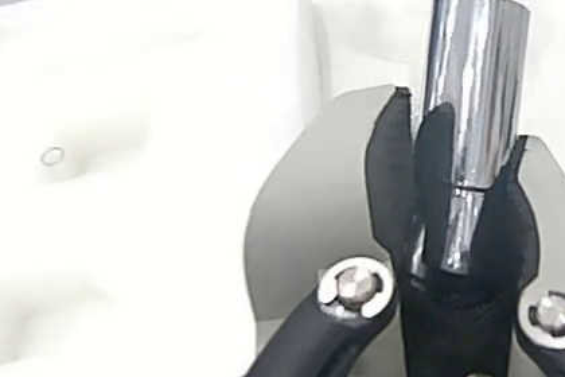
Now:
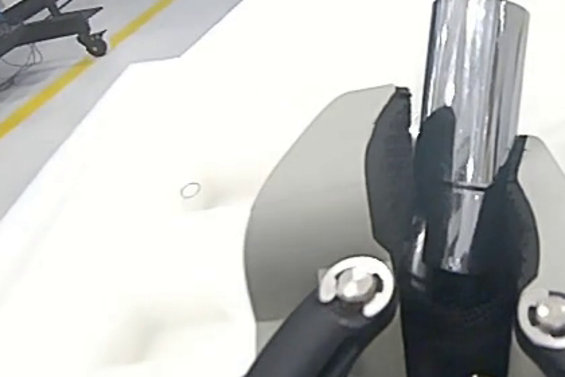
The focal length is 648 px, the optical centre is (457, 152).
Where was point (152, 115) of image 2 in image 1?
[2, 70]
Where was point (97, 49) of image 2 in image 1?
out of view
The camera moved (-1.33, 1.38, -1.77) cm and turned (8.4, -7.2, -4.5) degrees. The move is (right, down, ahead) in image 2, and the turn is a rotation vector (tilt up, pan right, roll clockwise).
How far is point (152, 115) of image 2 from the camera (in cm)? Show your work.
Same point in image 1: (2, 70)
Lens distortion: too large to triangulate
Estimated depth: about 39.3 cm
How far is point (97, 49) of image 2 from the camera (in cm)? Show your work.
Same point in image 1: out of view, so can't triangulate
Estimated depth: about 241.1 cm
